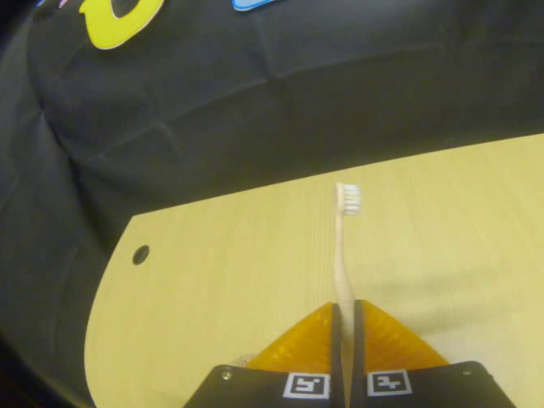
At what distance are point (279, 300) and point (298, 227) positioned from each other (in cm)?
13.6

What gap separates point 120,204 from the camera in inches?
29.12

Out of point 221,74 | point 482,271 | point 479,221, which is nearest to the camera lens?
point 482,271

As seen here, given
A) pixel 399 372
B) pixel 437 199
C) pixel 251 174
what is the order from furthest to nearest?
pixel 251 174, pixel 437 199, pixel 399 372

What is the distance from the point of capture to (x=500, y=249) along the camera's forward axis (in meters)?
0.220

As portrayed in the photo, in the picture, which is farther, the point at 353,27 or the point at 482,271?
the point at 353,27

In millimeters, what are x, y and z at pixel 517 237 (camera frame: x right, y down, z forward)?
(289, 44, 215)

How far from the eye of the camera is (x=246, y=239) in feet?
1.441

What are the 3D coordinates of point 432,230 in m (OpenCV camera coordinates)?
(0.200, 0.037, 0.291)

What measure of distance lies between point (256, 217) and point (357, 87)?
0.318m

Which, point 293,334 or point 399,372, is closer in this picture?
point 399,372

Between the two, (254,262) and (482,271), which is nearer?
(482,271)

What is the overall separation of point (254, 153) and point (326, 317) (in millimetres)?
507

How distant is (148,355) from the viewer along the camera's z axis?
329mm

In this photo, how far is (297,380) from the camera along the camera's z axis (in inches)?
2.68

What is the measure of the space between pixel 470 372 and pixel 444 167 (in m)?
0.400

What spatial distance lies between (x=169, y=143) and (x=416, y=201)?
1.866 feet

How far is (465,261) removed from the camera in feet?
0.777

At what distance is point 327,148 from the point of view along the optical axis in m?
0.527

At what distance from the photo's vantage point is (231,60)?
1.426 ft

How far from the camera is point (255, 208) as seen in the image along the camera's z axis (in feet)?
1.614

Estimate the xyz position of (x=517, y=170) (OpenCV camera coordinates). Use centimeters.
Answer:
(37.3, -6.9, 28.0)

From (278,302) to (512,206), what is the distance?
349 mm
